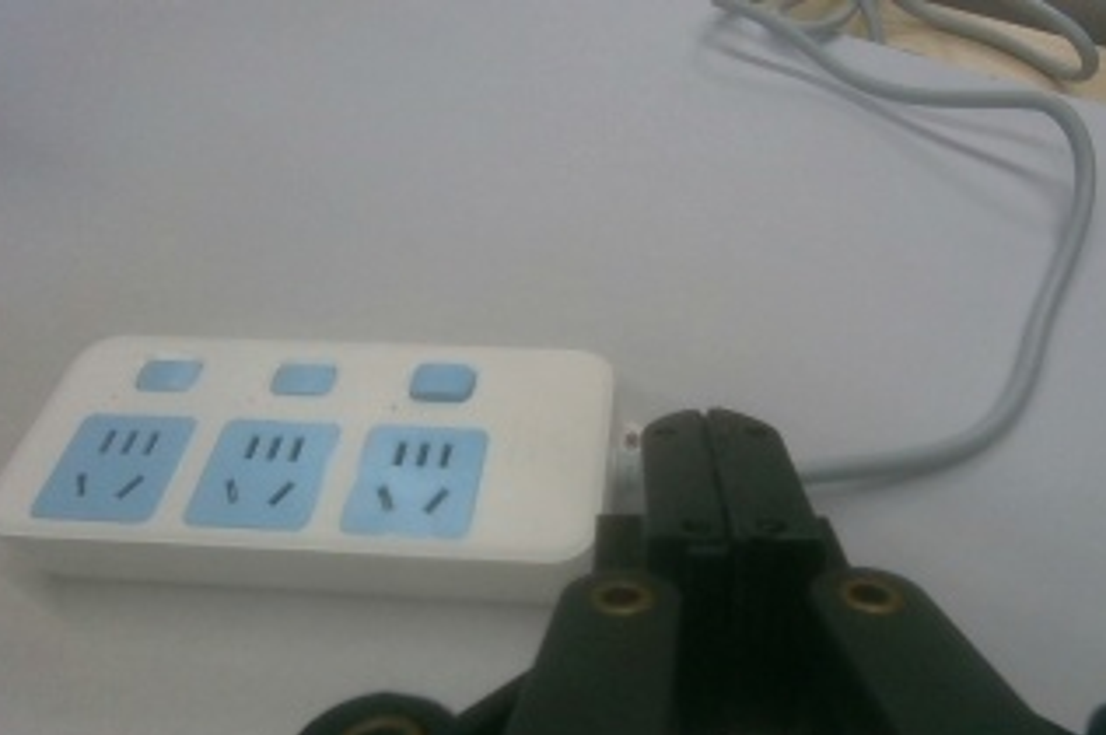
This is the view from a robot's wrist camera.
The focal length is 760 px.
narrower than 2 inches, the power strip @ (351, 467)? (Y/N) N.
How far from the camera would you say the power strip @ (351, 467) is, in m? 0.207 meters.
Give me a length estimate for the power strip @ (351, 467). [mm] 166 millimeters.
